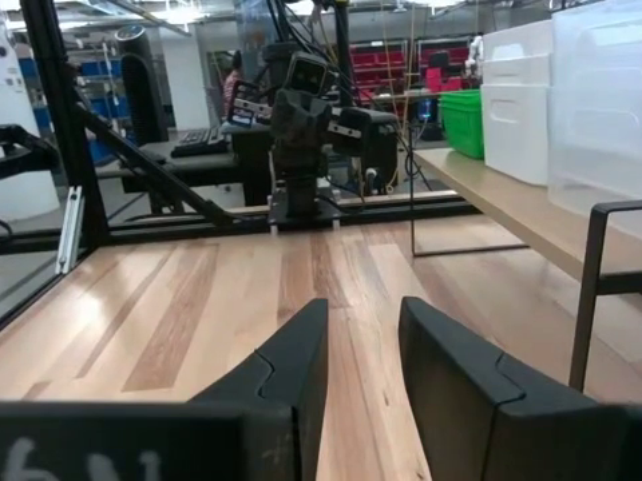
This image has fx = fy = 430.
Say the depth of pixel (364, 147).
about 603 millimeters

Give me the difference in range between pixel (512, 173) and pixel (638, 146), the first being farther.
about 206 millimeters

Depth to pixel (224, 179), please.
about 1210 millimeters

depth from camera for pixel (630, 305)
about 438 millimeters

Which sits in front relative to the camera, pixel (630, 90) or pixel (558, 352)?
pixel (630, 90)

